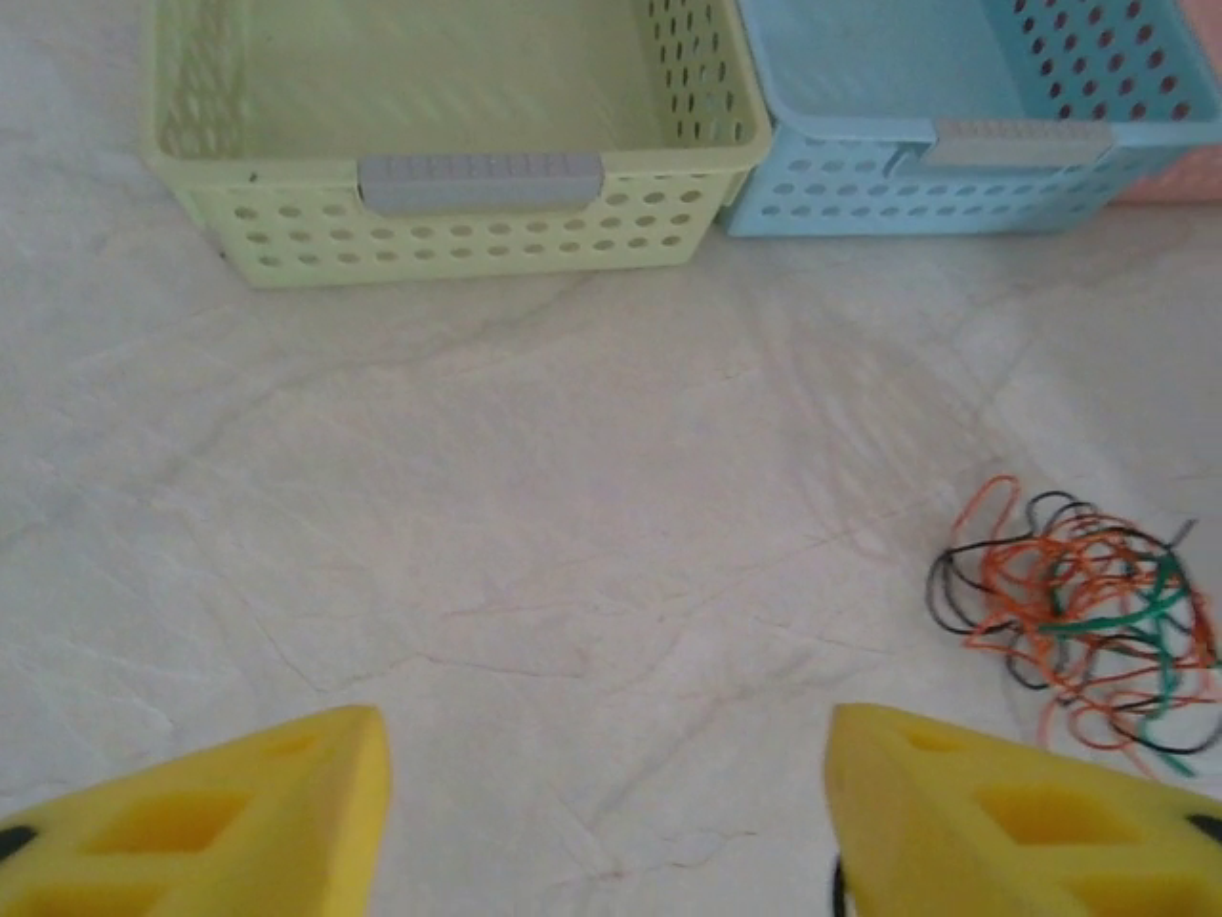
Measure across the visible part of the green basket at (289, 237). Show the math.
Actual span ~ 20.3 cm
Edges: (144, 144), (768, 144)
Span in the image = 768 - 144 = 624 px
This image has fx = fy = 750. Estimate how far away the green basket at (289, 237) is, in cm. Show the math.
Depth = focal length * actual span / span in the image = 750 * 20.3 / 624 = 24.4 cm
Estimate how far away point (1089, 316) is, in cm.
37.0
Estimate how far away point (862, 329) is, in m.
0.346
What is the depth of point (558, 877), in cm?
25.2
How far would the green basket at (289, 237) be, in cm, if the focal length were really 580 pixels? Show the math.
Depth = focal length * actual span / span in the image = 580 * 20.3 / 624 = 18.9 cm
